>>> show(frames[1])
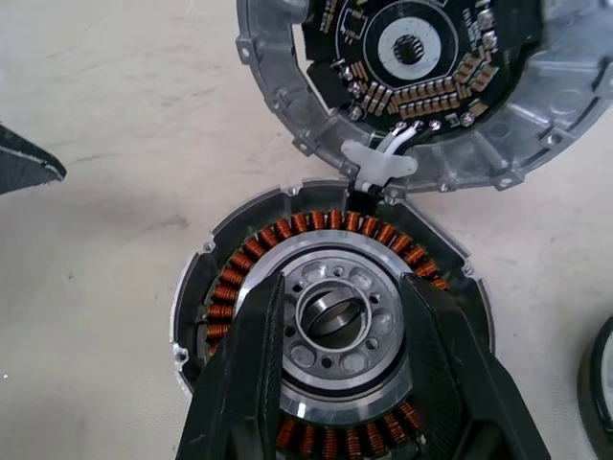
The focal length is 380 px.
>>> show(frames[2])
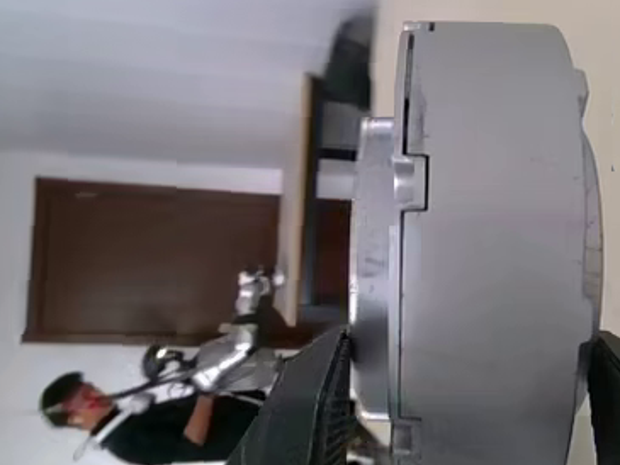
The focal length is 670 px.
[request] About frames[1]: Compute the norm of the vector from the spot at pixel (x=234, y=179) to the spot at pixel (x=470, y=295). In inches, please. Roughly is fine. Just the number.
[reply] 4
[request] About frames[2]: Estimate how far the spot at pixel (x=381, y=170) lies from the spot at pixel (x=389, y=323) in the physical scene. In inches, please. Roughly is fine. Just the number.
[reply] 1
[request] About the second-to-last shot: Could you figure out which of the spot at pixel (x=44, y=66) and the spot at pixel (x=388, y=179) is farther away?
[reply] spot at pixel (x=44, y=66)
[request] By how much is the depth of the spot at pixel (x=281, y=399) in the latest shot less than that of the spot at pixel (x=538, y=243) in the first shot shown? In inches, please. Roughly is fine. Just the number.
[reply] 3
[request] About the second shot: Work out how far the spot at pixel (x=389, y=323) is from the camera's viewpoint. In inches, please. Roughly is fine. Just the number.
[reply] 3
